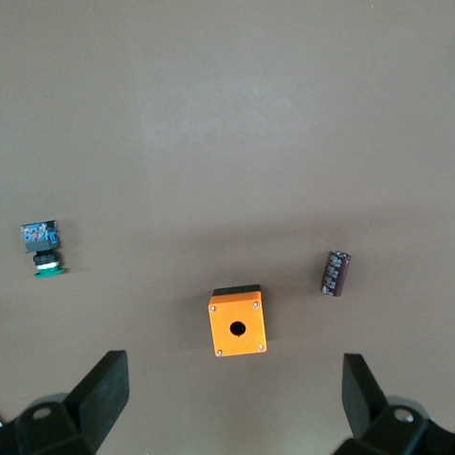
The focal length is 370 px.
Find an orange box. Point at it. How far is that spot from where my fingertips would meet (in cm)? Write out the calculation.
Where the fingertips would meet: at (238, 362), depth ≈ 16.4 cm
Orange box: at (234, 307), depth ≈ 50.2 cm
Forward = object depth - fingertip depth = 50.2 - 16.4 = 33.8 cm
Right of the fingertips ≈ -2.8 cm
Down from the fingertips ≈ 4.8 cm
Distance = √(forward² + right² + down²) = √(33.8² + (-2.8)² + 4.8²) = 34.3 cm
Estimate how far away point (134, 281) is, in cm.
55.2
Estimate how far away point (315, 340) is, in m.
0.58
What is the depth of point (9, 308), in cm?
55.8
